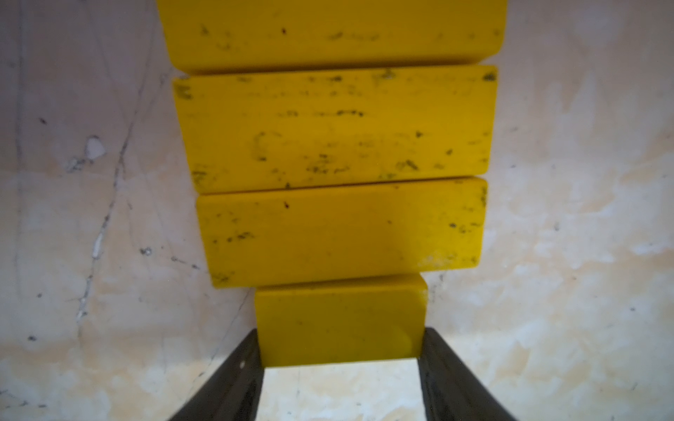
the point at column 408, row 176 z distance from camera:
7 cm.
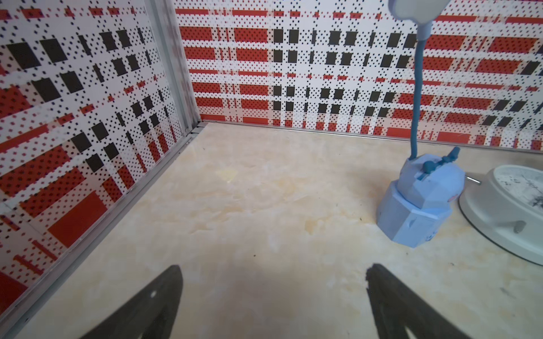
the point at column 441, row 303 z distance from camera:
18 cm.
